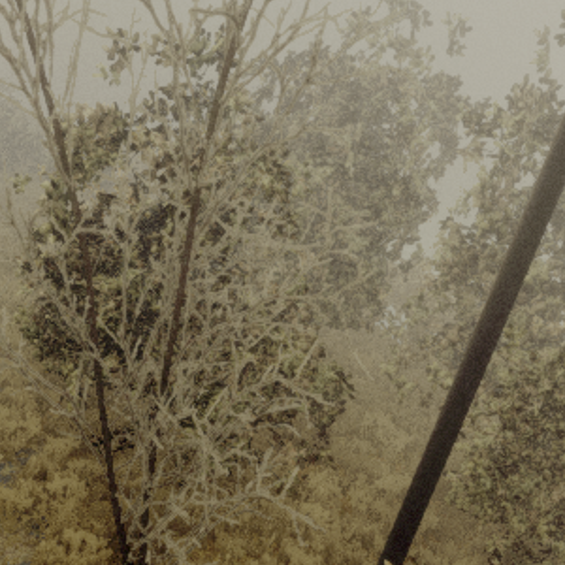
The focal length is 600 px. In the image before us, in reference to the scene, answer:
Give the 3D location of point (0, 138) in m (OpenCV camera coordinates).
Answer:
(-11.63, -5.71, 26.06)

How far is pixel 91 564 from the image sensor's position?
6665 mm

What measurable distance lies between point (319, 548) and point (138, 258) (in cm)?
472

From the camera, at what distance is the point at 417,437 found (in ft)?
37.4

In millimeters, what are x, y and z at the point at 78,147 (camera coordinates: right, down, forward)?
(-2484, -1565, 7652)

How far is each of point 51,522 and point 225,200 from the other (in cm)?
471

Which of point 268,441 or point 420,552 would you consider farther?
point 268,441

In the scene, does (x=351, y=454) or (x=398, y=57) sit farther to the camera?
(x=398, y=57)

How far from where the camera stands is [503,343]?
10.3 metres

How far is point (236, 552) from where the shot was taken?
724cm

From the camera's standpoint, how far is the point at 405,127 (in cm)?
1068

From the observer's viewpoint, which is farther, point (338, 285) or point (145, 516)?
point (338, 285)

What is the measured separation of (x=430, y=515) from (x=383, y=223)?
6.55 meters

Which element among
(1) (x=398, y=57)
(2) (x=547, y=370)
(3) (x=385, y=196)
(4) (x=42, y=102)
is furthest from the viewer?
(4) (x=42, y=102)

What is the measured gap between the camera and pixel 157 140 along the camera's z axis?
7.35m

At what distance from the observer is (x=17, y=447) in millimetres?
8718

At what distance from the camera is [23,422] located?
9.44 m

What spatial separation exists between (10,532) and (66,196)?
14.1 feet

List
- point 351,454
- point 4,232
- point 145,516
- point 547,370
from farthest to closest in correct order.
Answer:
point 4,232 → point 351,454 → point 547,370 → point 145,516

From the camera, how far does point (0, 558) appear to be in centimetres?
675

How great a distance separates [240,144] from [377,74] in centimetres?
604

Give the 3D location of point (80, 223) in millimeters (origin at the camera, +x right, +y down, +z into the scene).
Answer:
(-2011, -542, 6135)

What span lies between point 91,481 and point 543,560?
6445 mm
